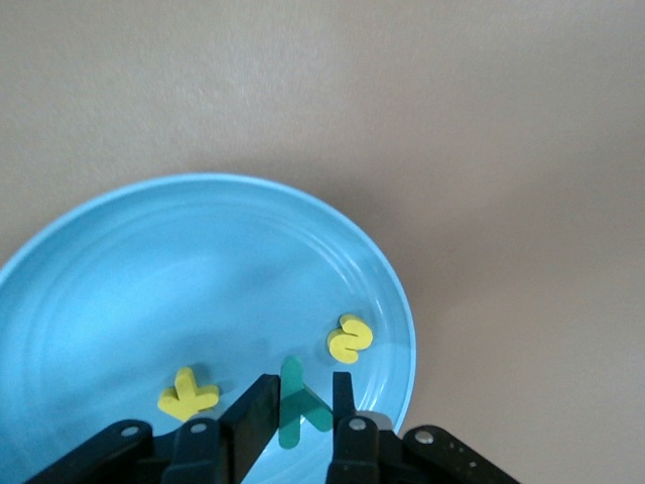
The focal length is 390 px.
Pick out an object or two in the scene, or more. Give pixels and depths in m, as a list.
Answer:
- round blue plate [121,291]: 0.176 m

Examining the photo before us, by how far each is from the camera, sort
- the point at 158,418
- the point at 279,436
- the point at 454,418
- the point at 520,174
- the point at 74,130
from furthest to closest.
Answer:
the point at 454,418 > the point at 520,174 > the point at 158,418 > the point at 74,130 > the point at 279,436

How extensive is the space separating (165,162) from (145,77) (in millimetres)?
37

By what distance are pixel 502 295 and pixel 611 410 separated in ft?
0.482

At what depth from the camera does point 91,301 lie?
0.173m

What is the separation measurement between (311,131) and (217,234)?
68 millimetres

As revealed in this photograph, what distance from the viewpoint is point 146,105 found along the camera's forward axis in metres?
0.171

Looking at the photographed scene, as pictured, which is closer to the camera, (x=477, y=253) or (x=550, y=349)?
(x=477, y=253)

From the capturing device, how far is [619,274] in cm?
26.6

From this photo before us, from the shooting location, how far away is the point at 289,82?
0.607ft

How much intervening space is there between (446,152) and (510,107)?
4.7cm

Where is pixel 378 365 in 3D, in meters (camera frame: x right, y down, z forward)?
(0.029, 0.065, 0.211)

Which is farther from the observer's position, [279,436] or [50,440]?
[50,440]

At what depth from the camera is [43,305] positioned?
0.165 metres

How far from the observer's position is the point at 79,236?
16.1 cm

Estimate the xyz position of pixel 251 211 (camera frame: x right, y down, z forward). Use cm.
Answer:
(-3.4, -1.6, 18.0)

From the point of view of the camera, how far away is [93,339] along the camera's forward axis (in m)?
0.176

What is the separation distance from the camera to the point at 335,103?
193mm
